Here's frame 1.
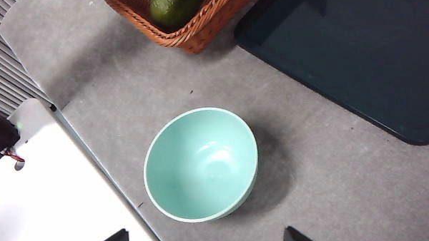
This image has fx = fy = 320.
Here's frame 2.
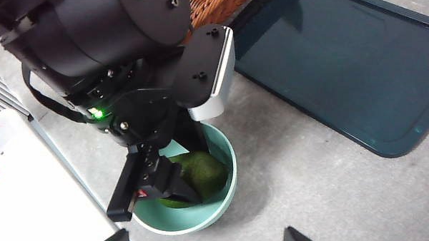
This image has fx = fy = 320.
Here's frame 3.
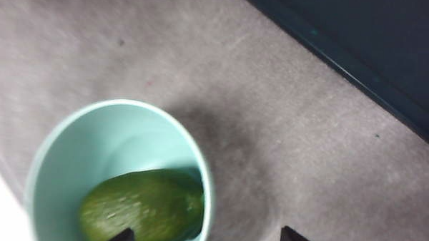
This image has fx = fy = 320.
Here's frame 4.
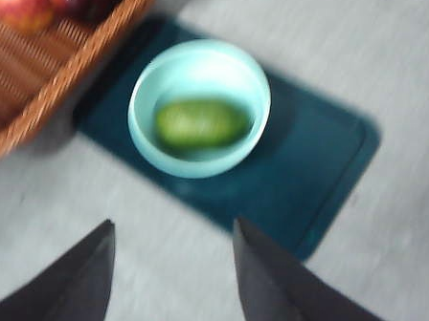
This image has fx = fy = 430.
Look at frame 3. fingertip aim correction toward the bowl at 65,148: 9.0 cm to the left, 0.5 cm up
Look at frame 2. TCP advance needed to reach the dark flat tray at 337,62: 27.6 cm
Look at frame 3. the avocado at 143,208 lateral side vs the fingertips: left
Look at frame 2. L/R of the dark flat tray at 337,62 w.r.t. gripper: right
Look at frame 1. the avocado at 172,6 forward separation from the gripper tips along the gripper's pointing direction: 36.0 cm
